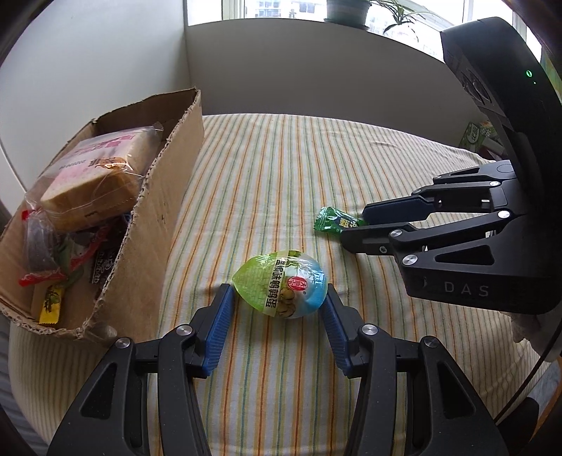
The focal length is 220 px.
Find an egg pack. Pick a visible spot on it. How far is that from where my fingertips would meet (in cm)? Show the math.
Where the fingertips would meet: pixel (276, 289), depth ≈ 13.1 cm
Egg pack: pixel (281, 283), depth ≈ 10.8 cm
Forward = object depth - fingertip depth = 10.8 - 13.1 = -2.3 cm
Right of the fingertips ≈ 0.2 cm
Down from the fingertips ≈ -0.9 cm
Straight-line distance = sqrt(forward^2 + right^2 + down^2) = sqrt((-2.3)^2 + 0.2^2 + (-0.9)^2) = 2.5 cm
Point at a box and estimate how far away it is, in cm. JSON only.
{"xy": [154, 225], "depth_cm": 10.3}
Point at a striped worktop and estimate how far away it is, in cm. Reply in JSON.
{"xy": [281, 168], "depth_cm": 19.8}
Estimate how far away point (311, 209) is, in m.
0.168
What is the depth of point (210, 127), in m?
0.251
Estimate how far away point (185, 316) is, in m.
0.110
